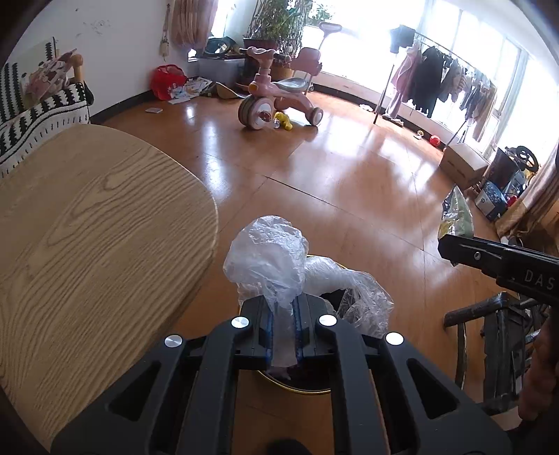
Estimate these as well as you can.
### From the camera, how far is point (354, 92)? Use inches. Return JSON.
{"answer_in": 92.6}

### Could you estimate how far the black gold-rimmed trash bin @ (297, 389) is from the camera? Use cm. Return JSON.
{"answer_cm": 23.7}

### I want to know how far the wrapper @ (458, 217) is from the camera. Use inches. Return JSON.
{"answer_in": 5.4}

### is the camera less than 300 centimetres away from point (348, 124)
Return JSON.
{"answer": true}

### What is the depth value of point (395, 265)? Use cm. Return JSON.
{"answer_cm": 74.6}

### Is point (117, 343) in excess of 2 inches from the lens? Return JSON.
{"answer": true}

